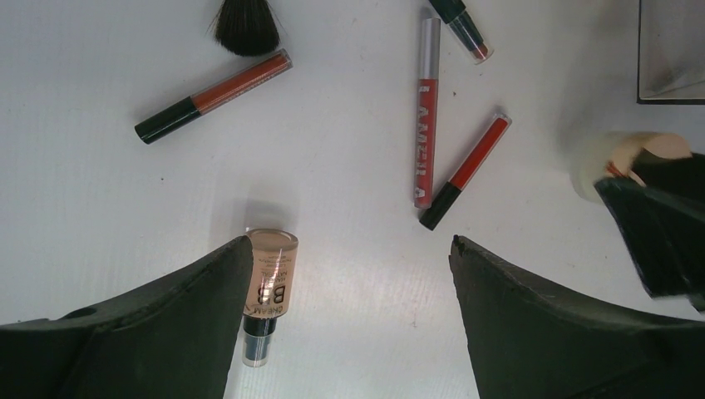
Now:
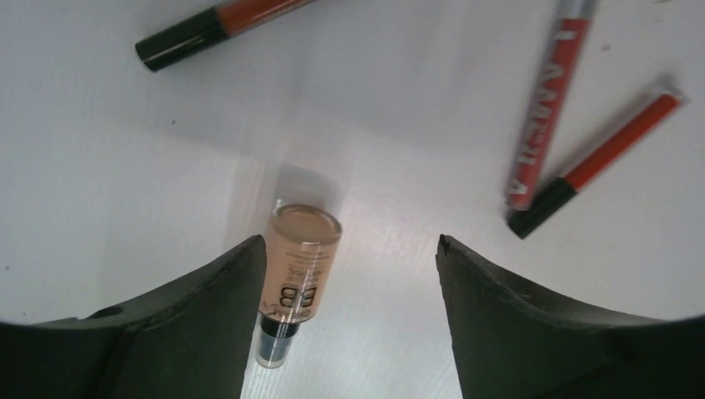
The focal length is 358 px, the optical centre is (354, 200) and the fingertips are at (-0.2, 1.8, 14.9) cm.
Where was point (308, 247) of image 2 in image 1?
[274, 253]
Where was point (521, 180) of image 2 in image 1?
[420, 187]
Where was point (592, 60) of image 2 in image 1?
[447, 102]
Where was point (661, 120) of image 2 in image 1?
[501, 135]
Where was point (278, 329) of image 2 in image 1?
[259, 327]
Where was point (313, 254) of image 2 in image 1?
[278, 258]
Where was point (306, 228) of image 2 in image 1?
[270, 240]
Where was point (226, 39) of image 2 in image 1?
[198, 116]
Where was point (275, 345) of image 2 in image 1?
[258, 344]
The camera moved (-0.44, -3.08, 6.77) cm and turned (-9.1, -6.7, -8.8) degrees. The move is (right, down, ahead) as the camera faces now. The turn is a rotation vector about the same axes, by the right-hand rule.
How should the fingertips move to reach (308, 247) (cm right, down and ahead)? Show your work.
In image 1: (274, 253)
Lens distortion: small
Without the rotation = (274, 253) rotated by (9.1, 6.7, 8.8) degrees = (315, 186)
Disparity in y = 186 − 247 = -61 px
Pixels from centre = 186 − 200 = -14 px
Depth = (focal length × move down − pixels from centre × move ahead) ÷ disparity = (358 × (-3.08) − (-14) × 6.77) ÷ (-61) = (-1102.64 − (-94.78)) ÷ (-61) = -1007.86 ÷ (-61) = 16.5 cm
Right of the camera = (x − centre x) × depth ÷ focal length = (308 − 354) × 16.5 ÷ 358 = -2.1 cm
Down from the camera = (y − centre y) × depth ÷ focal length = (247 − 200) × 16.5 ÷ 358 = 2.2 cm
Offset = (right, down, depth) − fingertips = (-2.1, 2.2, 16.5) − (-0.2, 1.8, 14.9) = (-1.9, 0.4, 1.6) cm
Between the fingers? maybe
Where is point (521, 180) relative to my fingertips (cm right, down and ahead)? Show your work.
In image 1: (420, 187)
Lens distortion: small
Without the rotation = (420, 187) rotated by (9.1, 6.7, 8.8) degrees = (472, 142)
Disparity in x = 472 − 521 = -49 px
Pixels from centre = 472 − 354 = 118 px
Depth = (focal length × move right − pixels from centre × move ahead) ÷ disparity = (358 × (-0.44) − 118 × 6.77) ÷ (-49) = (-157.52 − 798.86) ÷ (-49) = -956.38 ÷ (-49) = 19.5 cm
Right of the camera = (x − centre x) × depth ÷ focal length = (521 − 354) × 19.5 ÷ 358 = 9.1 cm
Down from the camera = (y − centre y) × depth ÷ focal length = (180 − 200) × 19.5 ÷ 358 = -1.1 cm
Offset = (right, down, depth) − fingertips = (9.1, -1.1, 19.5) − (-0.2, 1.8, 14.9) = (9.3, -2.9, 4.6) cm
Between the fingers? no
